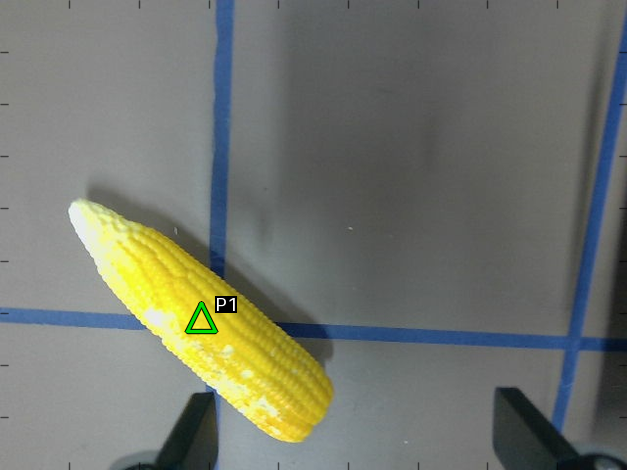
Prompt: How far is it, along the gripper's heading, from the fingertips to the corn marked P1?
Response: around 9.0 cm

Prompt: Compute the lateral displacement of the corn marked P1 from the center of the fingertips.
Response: 7.6 cm to the left

